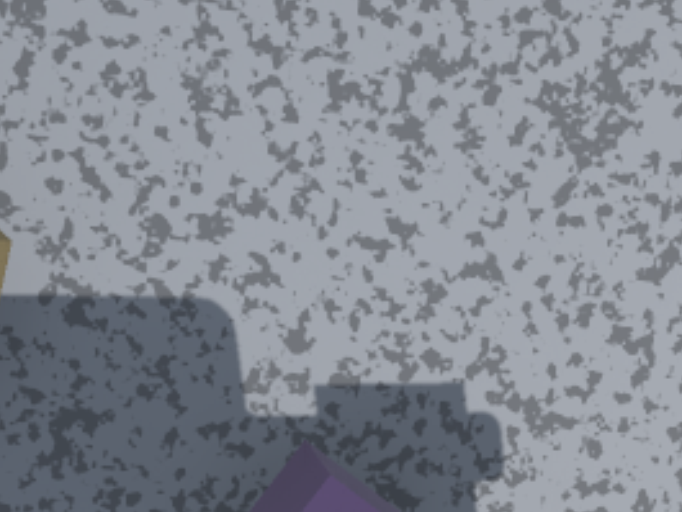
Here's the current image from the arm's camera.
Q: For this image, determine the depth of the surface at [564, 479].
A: about 17.6 centimeters
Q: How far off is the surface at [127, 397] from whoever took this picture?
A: about 16.3 centimeters
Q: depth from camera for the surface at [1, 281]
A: about 15.6 centimeters
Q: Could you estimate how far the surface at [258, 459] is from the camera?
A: about 16.7 centimeters
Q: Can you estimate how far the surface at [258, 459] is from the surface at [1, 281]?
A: about 5.2 centimeters
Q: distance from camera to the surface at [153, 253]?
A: about 16.3 centimeters
